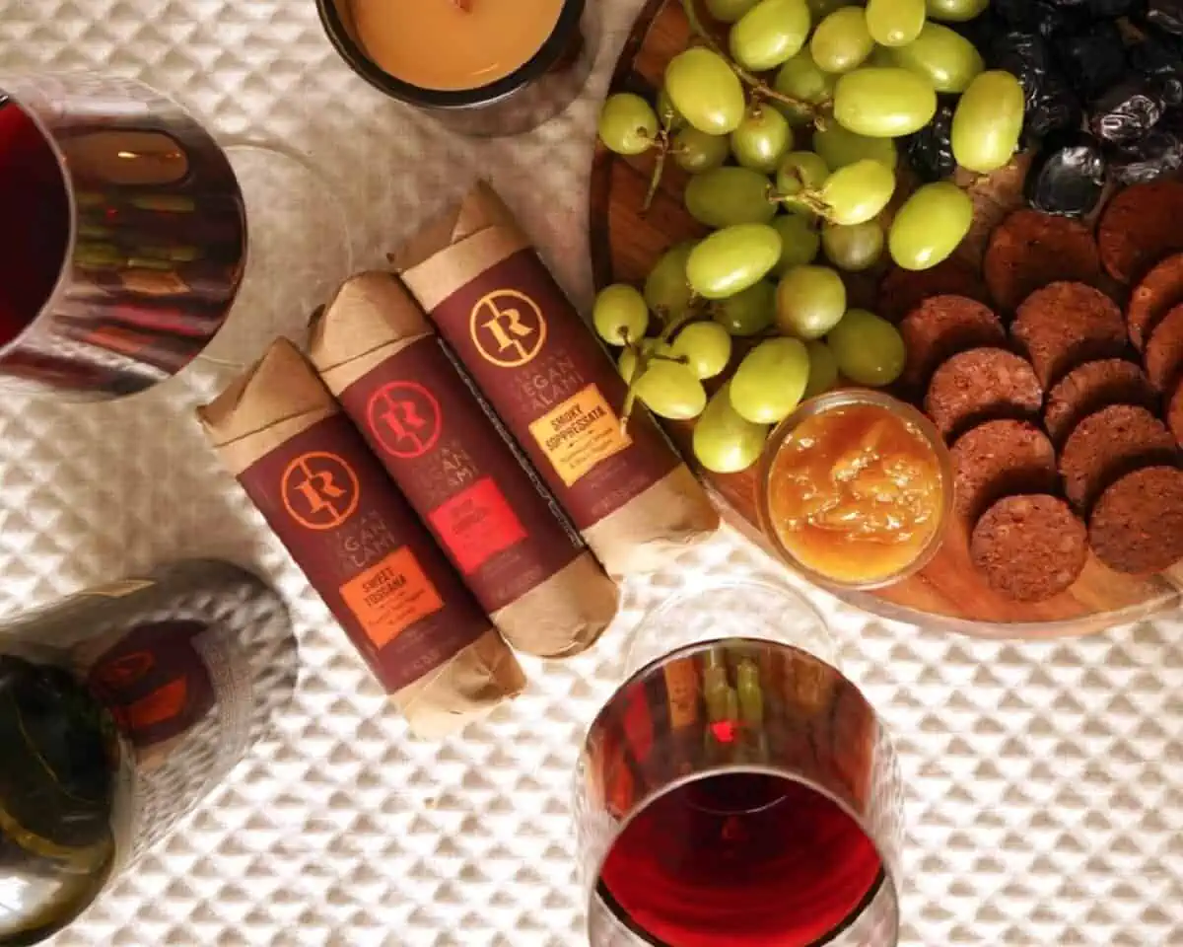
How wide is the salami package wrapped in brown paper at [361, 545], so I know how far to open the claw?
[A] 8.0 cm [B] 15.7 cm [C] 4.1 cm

C

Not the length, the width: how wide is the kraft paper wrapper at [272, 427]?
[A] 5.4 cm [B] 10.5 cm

A

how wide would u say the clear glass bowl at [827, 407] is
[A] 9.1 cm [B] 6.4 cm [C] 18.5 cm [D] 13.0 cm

B

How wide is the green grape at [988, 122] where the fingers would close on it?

2.2 cm

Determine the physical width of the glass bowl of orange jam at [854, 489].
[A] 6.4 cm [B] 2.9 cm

A

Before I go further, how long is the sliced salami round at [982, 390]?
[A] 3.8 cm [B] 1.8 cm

A

